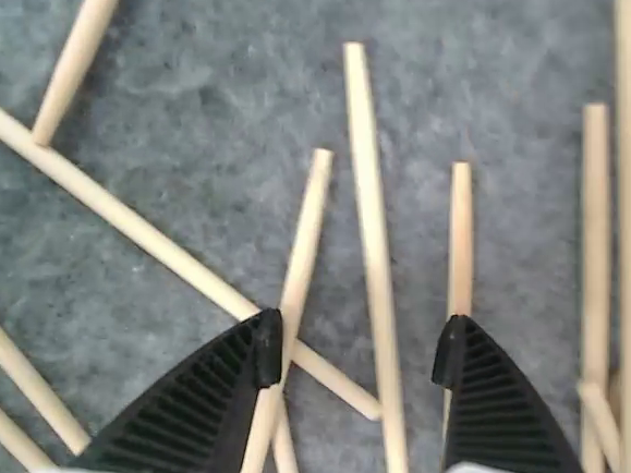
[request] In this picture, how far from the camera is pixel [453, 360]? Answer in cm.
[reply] About 10.8 centimeters
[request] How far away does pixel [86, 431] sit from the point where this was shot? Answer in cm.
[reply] About 13.7 centimeters
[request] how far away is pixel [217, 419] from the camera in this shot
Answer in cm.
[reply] About 9.2 centimeters
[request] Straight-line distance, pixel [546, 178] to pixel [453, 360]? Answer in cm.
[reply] About 5.1 centimeters
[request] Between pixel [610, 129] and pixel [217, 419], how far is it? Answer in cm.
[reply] About 11.0 centimeters
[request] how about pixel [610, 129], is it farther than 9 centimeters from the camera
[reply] Yes
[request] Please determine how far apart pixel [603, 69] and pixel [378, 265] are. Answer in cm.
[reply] About 6.9 centimeters
